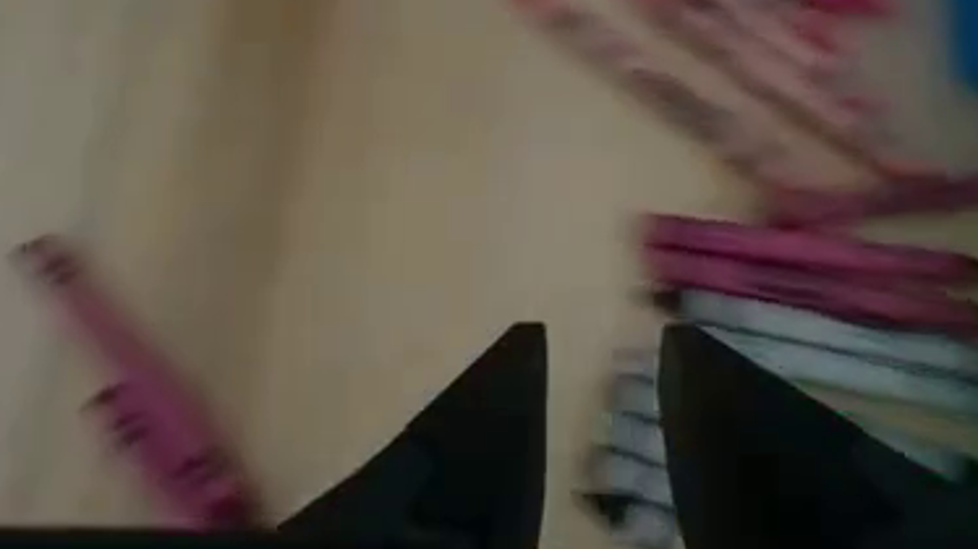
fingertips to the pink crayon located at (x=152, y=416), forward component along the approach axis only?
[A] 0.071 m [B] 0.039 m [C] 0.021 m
A
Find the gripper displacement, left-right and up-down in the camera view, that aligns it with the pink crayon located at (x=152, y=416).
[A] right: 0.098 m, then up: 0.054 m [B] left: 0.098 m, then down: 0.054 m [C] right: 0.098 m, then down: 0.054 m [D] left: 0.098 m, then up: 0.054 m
B
